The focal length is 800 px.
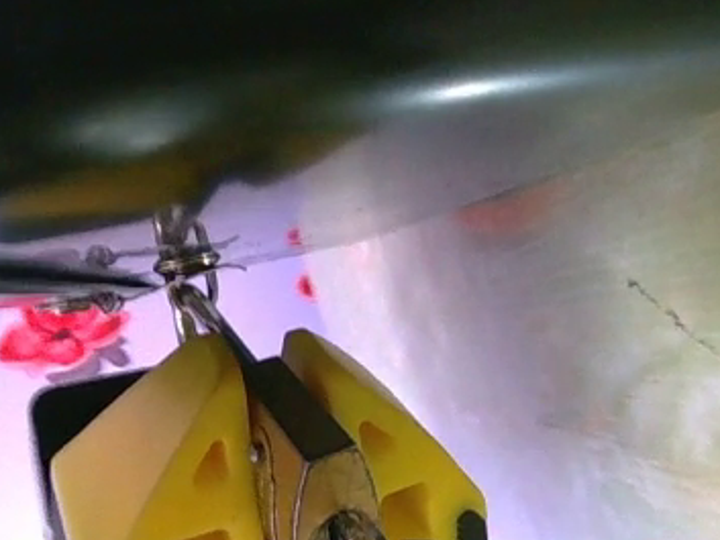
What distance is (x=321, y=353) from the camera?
4.70 inches

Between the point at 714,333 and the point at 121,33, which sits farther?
the point at 714,333

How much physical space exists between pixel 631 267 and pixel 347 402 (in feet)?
0.188

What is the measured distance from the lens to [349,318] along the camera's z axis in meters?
0.508

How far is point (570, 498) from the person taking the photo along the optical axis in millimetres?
206

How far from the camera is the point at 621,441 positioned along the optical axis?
16.3cm

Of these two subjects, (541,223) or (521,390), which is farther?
(521,390)

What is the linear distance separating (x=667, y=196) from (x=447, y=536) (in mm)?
63

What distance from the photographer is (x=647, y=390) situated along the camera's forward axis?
14.5 centimetres

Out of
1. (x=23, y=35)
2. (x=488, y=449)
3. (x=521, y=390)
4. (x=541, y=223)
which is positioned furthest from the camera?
(x=488, y=449)

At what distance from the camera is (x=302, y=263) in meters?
0.698

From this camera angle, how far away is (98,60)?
4.4 cm

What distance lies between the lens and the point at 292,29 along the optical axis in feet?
0.149

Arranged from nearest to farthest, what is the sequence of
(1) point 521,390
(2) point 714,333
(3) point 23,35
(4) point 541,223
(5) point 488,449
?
(3) point 23,35 → (2) point 714,333 → (4) point 541,223 → (1) point 521,390 → (5) point 488,449

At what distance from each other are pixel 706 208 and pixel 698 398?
3.6cm

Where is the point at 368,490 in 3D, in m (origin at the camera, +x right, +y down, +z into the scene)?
(0.001, 0.028, 0.102)

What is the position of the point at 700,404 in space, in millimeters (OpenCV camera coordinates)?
(56, 22, 129)

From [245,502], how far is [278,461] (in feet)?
0.034

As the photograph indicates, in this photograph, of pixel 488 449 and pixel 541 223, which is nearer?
pixel 541 223

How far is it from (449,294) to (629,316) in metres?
0.117

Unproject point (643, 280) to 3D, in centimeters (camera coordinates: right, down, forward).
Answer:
(4.9, 0.2, 13.5)

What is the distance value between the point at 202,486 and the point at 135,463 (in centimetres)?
1.1

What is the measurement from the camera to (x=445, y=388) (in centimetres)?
30.7
